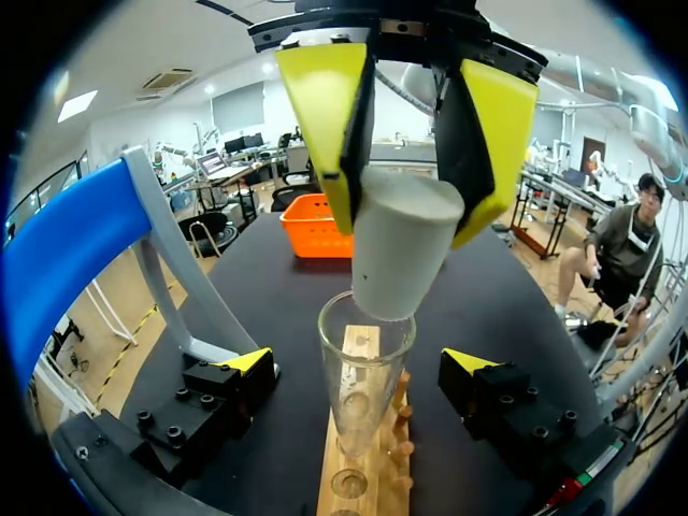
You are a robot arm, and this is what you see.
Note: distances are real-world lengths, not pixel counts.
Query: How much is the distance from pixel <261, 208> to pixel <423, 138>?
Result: Roughly 3.84 metres
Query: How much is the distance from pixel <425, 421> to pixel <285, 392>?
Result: Roughly 0.16 metres
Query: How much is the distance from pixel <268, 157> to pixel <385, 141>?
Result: Roughly 1.98 metres
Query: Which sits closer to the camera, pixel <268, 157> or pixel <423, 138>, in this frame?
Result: Pixel <268, 157>
